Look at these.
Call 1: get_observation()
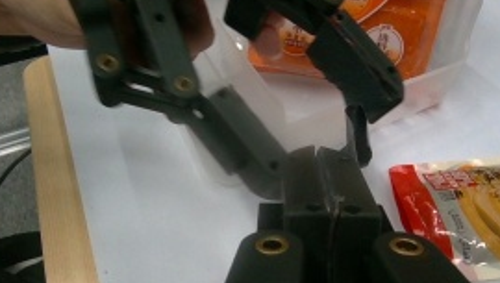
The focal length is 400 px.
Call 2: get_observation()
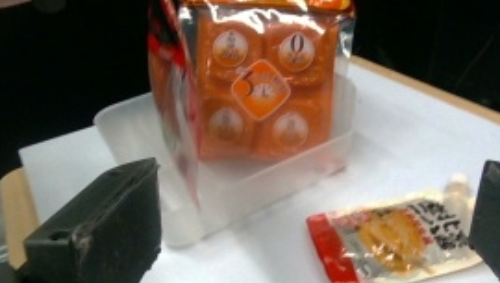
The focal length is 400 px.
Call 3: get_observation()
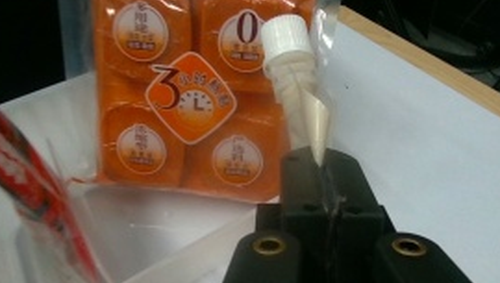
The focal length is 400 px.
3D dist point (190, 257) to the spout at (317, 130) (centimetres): 16.2
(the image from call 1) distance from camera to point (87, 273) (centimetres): 26.4
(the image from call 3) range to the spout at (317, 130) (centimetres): 10.3
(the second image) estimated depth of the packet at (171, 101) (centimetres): 22.4
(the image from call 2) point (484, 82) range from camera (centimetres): 152.0
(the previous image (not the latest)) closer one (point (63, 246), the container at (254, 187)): point (63, 246)
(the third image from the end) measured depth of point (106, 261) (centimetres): 26.7
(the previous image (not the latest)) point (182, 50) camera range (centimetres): 20.2
